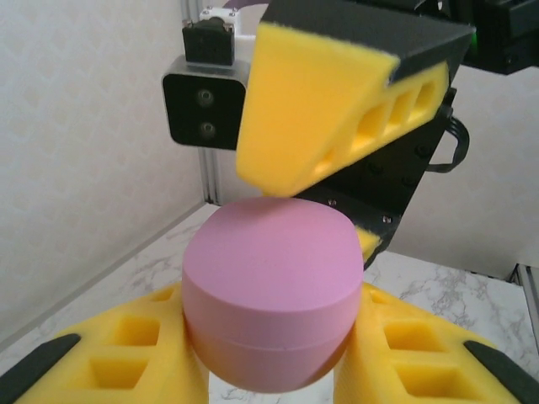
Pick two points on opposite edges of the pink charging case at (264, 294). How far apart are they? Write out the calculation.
Actual size ≈ 3.5 cm
Edge pixels: (182, 288), (359, 302)
Size in pixels = √((359 - 182)² + (302 - 288)²) = 178 px
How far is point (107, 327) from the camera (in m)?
0.06
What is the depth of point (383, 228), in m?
0.14
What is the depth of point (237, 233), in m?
0.07
